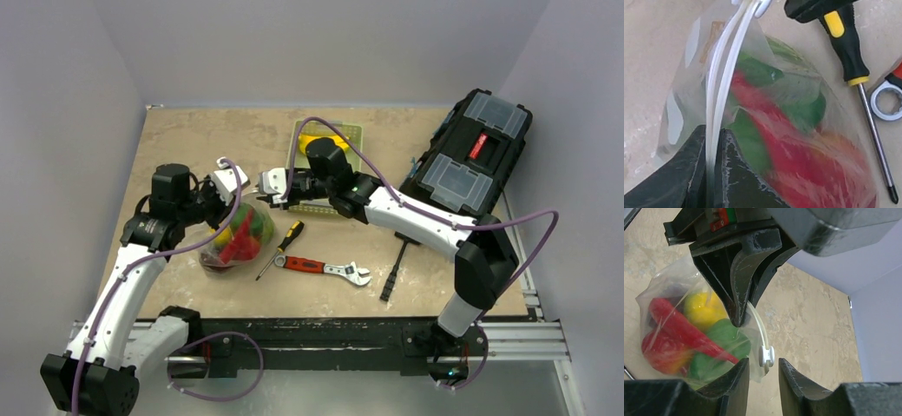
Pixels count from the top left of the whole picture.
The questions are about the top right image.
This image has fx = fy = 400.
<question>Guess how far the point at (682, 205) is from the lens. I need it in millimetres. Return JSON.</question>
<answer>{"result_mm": 79}</answer>
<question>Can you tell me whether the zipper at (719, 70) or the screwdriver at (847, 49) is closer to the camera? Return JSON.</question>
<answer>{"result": "zipper"}</answer>
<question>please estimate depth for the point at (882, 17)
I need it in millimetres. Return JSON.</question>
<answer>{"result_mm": 344}</answer>
